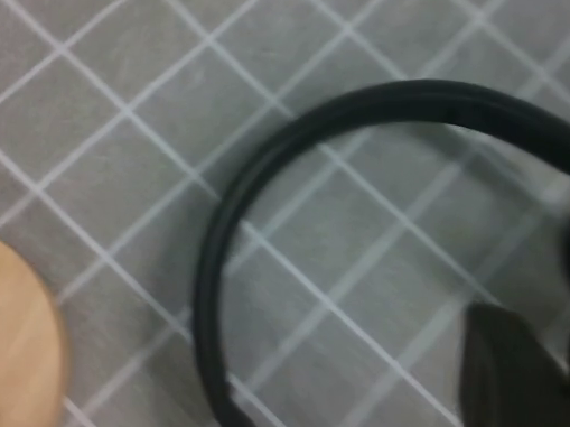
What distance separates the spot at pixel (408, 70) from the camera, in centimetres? roughly 28.4 centimeters
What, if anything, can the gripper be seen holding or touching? No clear grip can be seen, though a blurry dark shape at the lower right is close to the black curved band.
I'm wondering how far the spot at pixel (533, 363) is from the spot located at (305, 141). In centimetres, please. roughly 17.4 centimeters
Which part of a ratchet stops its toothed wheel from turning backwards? The pawl stops the toothed wheel from turning backwards.
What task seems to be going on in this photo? The robot may be picking up or putting down the black curved band, but one photo doesn't make this certain.
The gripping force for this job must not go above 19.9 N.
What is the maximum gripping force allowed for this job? The maximum gripping force allowed is 19.9 N.
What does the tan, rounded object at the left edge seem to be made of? It seems to be made of wood.
